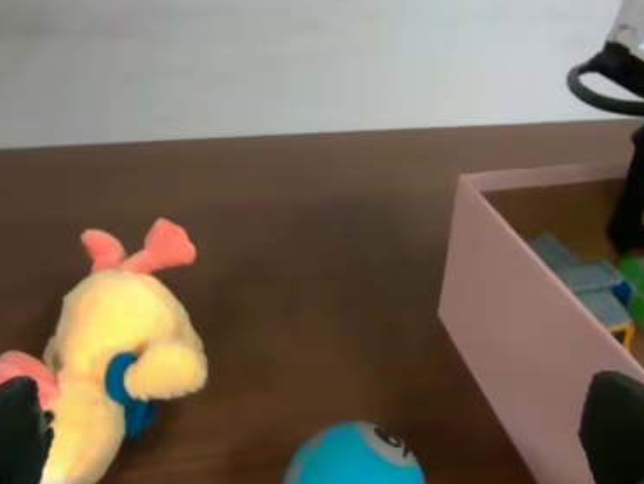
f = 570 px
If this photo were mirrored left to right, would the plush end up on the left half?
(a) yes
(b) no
(b) no
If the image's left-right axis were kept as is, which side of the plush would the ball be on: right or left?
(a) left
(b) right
(b) right
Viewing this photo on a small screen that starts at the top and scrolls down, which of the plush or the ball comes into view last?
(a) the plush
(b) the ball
(b) the ball
